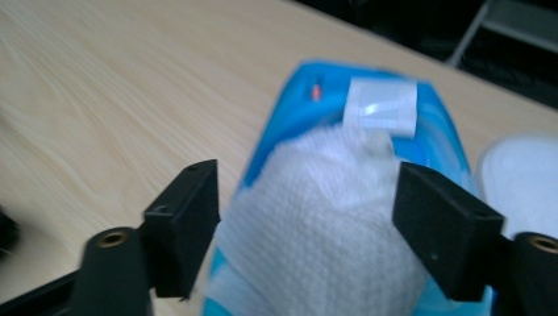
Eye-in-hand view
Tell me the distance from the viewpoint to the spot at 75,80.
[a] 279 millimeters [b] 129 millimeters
[a]
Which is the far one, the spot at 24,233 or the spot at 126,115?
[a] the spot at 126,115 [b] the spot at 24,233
[a]
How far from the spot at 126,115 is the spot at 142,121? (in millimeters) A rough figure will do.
17 millimeters
